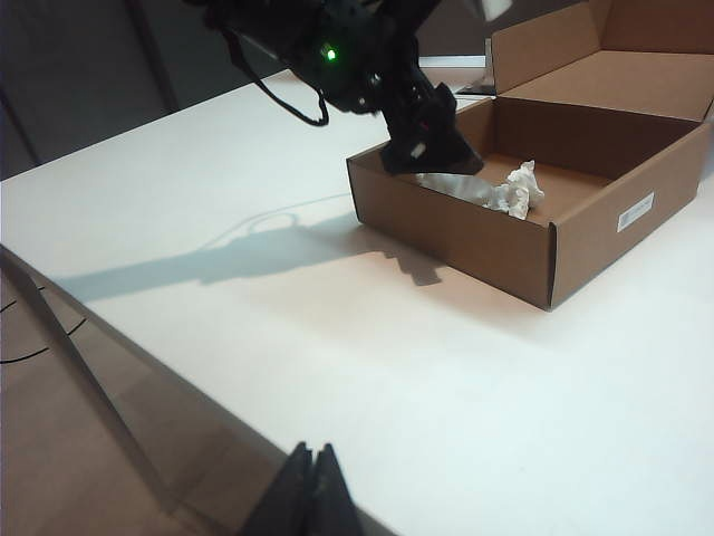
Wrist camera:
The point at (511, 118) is 4.3 cm above the table.
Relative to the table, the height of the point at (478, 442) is 0.0 cm.
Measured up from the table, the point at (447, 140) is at 9.4 cm.
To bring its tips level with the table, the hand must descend 13.5 cm.
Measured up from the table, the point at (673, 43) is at 6.6 cm.
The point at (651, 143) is 3.9 cm above the table.
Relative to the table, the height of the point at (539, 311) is 0.0 cm.
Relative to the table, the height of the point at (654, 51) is 5.8 cm.
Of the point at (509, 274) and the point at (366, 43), the point at (366, 43) is higher.
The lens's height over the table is 21.5 cm.
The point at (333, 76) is 14.8 cm above the table.
